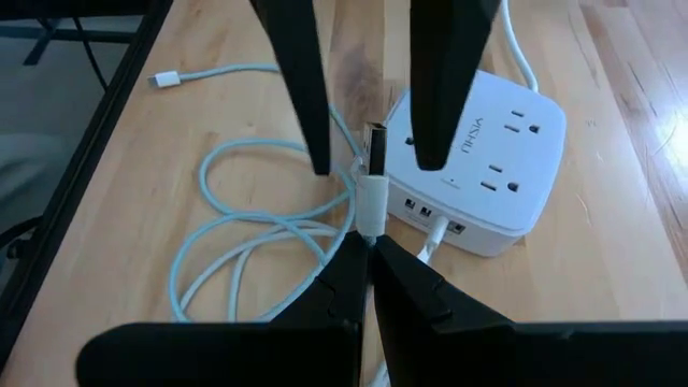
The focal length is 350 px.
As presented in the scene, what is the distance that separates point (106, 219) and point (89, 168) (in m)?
0.046

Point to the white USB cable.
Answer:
(372, 194)

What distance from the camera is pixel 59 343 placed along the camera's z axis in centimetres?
19.2

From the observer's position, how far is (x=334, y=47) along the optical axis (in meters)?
0.300

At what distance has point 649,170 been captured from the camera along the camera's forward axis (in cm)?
24.5

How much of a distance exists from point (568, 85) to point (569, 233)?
13.3 cm

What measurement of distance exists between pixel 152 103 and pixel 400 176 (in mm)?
205

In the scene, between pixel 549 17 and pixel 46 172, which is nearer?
pixel 549 17

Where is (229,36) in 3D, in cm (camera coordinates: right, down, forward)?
(-10.0, -13.6, 30.6)

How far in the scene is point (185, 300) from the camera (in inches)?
7.93

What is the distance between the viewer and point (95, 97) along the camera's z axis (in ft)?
4.435

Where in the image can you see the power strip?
(479, 161)

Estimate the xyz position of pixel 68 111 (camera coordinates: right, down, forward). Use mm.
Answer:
(-1048, -302, 1320)

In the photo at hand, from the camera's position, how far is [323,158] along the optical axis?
3.49 inches

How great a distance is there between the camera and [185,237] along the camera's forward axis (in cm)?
22.1

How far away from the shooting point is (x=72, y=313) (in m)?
0.199

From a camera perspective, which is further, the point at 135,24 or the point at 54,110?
the point at 135,24

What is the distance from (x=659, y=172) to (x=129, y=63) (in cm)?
41.6

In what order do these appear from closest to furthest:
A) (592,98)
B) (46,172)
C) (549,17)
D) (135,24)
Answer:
(592,98) → (549,17) → (46,172) → (135,24)
